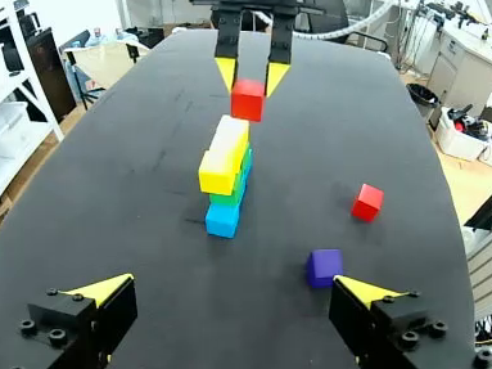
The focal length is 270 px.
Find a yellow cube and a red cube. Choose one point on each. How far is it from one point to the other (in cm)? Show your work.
Yellow cube: at (215, 171), depth: about 24.9 cm
Red cube: at (249, 91), depth: about 24.6 cm
Gap across the image: about 8.2 cm
Depth gap = 24.9 - 24.6 = 0.3 cm
Straight-line distance = sqrt(gap across the image^2 + depth gap^2) = sqrt(8.2^2 + 0.3^2) = 8.2 cm
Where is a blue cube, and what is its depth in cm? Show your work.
Pixel: (224, 216)
Edges: (205, 219), (237, 221)
Apparent size = sqrt((237 - 205)^2 + (221 - 219)^2) = 32 px
Real size: about 3.4 cm
Depth = focal length * real size / apparent size = 270 * 3.4 / 32 = 28.7 cm
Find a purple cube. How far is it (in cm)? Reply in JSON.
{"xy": [324, 265], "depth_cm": 24.7}
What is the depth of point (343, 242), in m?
0.29
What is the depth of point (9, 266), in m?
0.26
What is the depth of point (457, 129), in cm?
140.0
